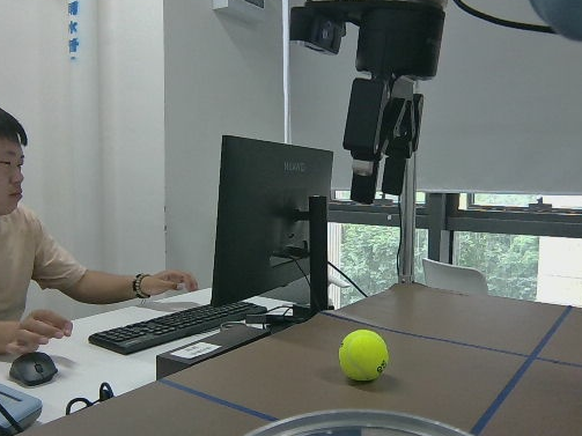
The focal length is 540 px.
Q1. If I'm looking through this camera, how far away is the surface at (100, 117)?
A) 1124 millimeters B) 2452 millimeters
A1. B

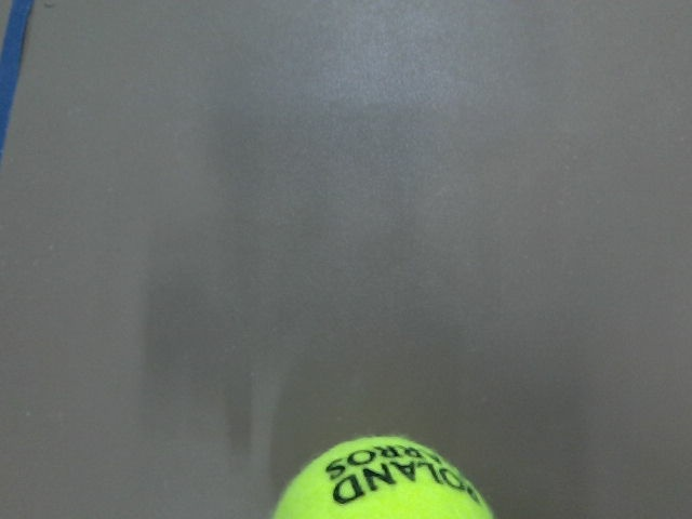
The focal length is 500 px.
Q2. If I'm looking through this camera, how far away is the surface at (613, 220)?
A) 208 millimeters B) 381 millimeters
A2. A

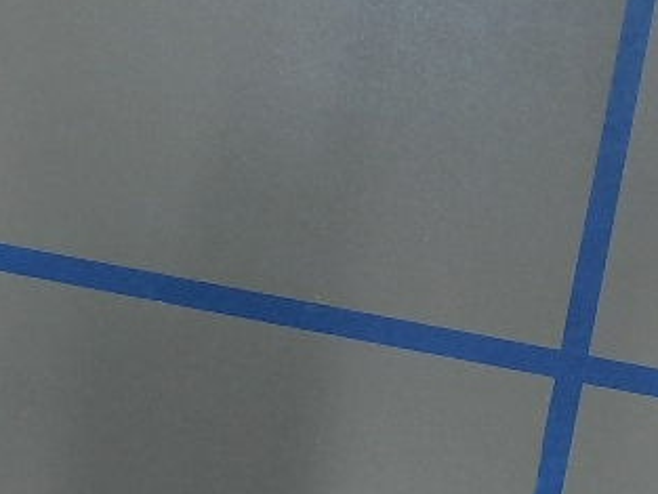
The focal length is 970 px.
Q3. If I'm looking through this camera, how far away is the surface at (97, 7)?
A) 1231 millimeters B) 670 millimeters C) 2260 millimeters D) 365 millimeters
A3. D

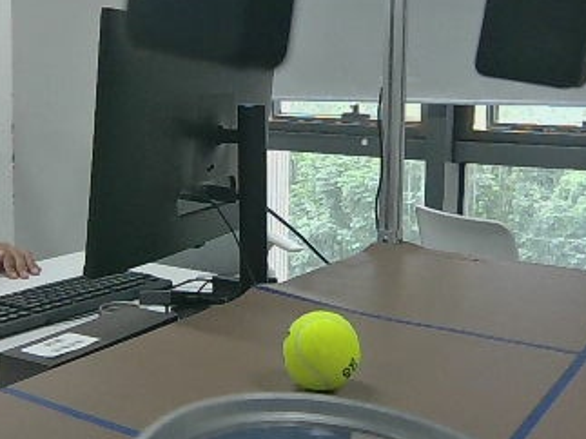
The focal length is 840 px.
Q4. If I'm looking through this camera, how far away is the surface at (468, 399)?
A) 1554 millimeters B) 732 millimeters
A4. B

